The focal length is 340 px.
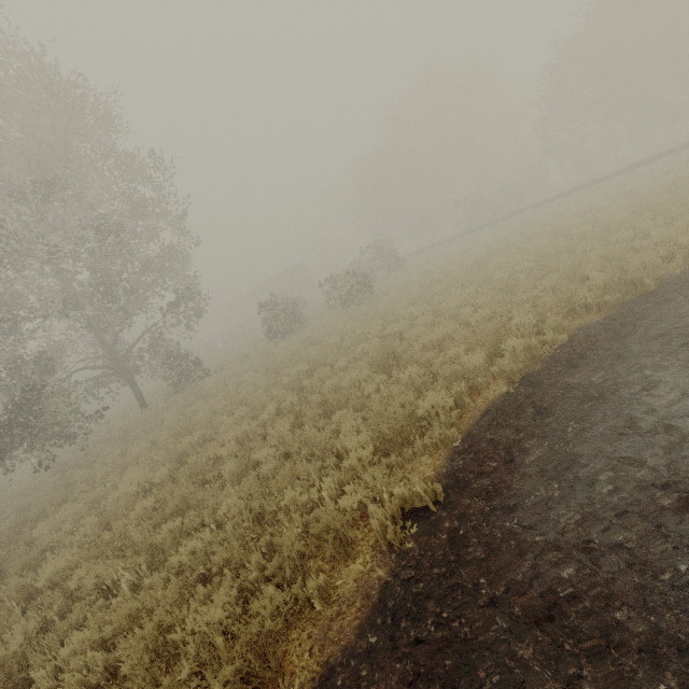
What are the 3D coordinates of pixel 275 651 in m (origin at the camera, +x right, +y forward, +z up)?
(-0.71, 3.53, -3.15)

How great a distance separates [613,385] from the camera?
16.4ft

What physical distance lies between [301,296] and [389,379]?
23.8 meters

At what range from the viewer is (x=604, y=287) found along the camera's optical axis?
292 inches

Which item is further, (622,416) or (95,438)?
(95,438)

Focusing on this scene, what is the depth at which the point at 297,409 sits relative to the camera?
8766mm

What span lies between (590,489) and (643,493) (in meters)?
0.43

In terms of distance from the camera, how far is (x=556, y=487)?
3.89 m

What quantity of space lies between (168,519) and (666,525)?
727cm

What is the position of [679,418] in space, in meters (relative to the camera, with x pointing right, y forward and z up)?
(3.92, 4.03, -0.86)

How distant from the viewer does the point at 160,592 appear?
15.2ft

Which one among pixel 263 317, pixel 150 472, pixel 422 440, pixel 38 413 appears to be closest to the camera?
pixel 422 440

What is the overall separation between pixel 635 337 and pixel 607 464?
317 cm

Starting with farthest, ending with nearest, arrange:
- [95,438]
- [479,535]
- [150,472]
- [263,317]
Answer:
1. [263,317]
2. [95,438]
3. [150,472]
4. [479,535]

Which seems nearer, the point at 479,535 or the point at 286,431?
the point at 479,535

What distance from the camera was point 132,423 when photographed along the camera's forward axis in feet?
55.3

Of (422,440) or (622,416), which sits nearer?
(622,416)

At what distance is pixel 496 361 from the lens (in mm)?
6793

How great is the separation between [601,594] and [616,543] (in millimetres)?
532
